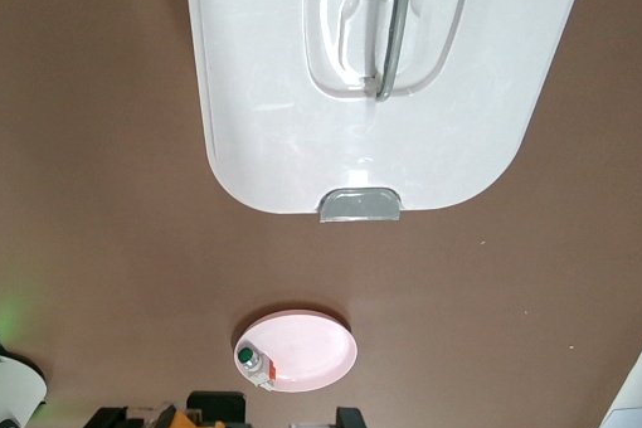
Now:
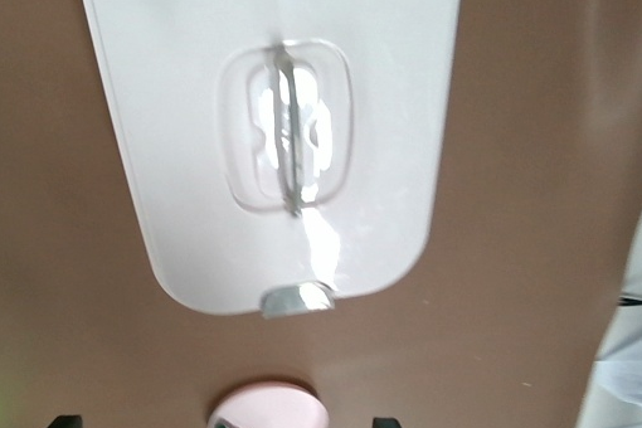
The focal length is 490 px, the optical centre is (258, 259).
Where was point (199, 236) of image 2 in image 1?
[264, 115]
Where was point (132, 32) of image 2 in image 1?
out of view
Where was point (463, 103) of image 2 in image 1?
[576, 8]
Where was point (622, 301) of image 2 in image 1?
out of view
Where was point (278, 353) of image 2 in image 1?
[317, 279]
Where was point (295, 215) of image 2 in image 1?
[377, 102]
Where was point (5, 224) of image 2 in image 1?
[47, 100]
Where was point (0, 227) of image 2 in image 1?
[41, 102]
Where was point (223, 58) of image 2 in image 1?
out of view
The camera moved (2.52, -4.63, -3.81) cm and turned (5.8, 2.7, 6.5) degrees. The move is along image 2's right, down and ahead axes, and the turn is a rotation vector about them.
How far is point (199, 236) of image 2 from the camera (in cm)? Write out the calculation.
Same point in image 1: (264, 115)
Lens distortion: small
With the camera's turn undone = (264, 115) rotated by (-5.8, -2.7, -6.5) degrees = (228, 169)
Shift in y = 169 − 236 = -67 px
Pixels from centre = 169 − 259 = -90 px
Depth = (focal length × move down − pixels from centre × move ahead) / shift = (490 × (-4.63) − (-90) × (-3.81)) / (-67) = (-2268.7 − 342.9) / (-67) = -2611.6 / (-67) = 39.0 cm
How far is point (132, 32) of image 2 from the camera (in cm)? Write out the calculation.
Same point in image 1: out of view, so can't triangulate
Estimated depth ≈ 29.6 cm
